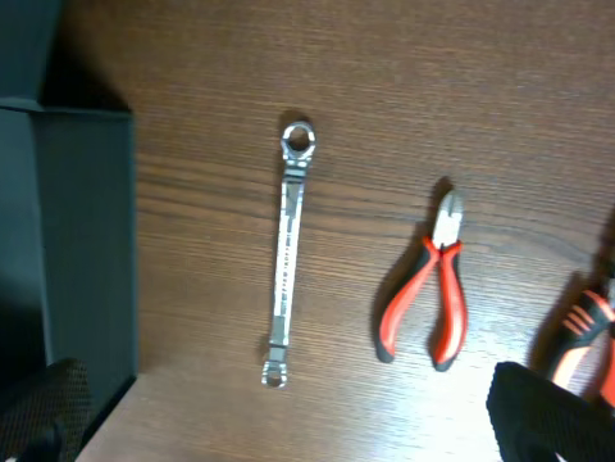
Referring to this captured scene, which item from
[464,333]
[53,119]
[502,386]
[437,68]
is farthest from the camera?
[464,333]

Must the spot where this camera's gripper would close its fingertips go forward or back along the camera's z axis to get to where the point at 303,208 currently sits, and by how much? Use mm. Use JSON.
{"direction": "forward", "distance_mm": 153}

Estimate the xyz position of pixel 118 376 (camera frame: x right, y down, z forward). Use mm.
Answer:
(-121, 93, 260)

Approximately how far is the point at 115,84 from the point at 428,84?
176 millimetres

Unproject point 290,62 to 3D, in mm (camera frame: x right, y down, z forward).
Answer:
(-10, -92, 225)

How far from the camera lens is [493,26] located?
214mm

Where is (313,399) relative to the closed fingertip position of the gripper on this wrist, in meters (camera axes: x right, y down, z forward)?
(0.008, 0.080, 0.188)

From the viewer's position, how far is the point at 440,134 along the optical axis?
0.755ft

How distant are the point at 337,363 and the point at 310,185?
119 mm

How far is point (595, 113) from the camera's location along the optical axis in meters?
0.22

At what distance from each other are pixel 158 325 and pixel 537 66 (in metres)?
0.27

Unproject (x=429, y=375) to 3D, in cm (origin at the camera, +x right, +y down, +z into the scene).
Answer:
(7.9, 9.3, 27.1)

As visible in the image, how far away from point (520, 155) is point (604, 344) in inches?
5.06

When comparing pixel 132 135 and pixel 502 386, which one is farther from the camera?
pixel 132 135

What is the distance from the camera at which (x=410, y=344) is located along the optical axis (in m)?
0.27

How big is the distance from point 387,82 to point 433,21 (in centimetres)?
3.7

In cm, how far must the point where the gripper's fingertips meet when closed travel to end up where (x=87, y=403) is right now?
4.7

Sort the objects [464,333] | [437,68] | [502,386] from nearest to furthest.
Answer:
[502,386] → [437,68] → [464,333]

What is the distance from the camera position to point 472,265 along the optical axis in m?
0.25

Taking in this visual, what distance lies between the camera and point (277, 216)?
0.819 feet

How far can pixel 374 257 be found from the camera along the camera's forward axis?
0.25m

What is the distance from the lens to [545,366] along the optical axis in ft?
0.84

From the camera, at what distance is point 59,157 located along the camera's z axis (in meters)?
0.18

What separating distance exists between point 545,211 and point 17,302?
0.34 metres

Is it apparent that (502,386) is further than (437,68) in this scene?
No

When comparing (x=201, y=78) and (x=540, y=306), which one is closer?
(x=201, y=78)

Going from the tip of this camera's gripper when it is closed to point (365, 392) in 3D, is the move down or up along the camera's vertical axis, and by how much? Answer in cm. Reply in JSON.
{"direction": "down", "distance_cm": 7.2}
